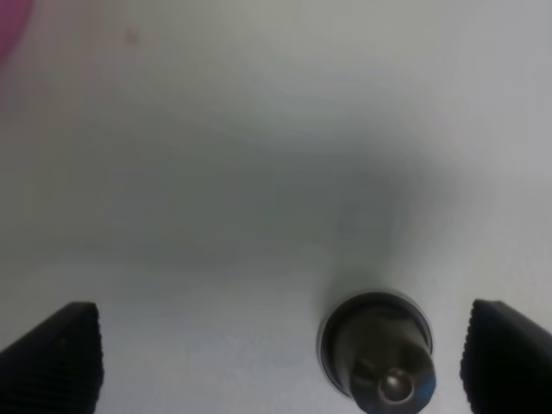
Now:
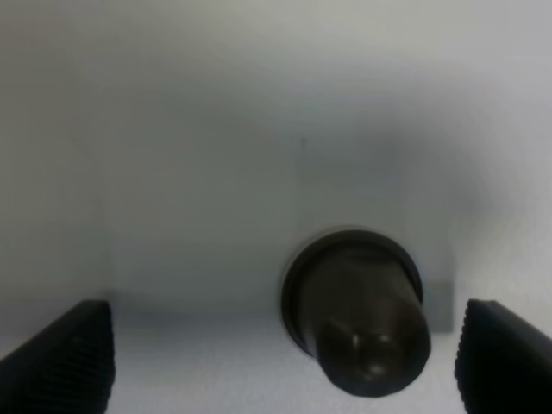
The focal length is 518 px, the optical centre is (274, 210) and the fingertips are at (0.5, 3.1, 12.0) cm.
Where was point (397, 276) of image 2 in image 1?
[411, 328]
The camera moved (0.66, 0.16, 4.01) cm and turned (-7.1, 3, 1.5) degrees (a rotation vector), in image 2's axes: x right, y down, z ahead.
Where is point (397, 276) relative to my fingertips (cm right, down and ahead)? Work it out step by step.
In image 1: (411, 328)
Lens distortion: small, but the parallax is too slight for a reliable depth
Depth by eye ≈ 11.4 cm
Right of the camera = (x − centre x) × depth ÷ focal length = (397 − 274) × 11.4 ÷ 518 = 2.7 cm
Down from the camera = (y − centre y) × depth ÷ focal length = (276 − 210) × 11.4 ÷ 518 = 1.5 cm
Offset = (right, down, depth) − fingertips = (2.7, 1.5, 11.4) − (0.5, 3.1, 12.0) = (2.2, -1.6, -0.6) cm
Between the fingers? maybe
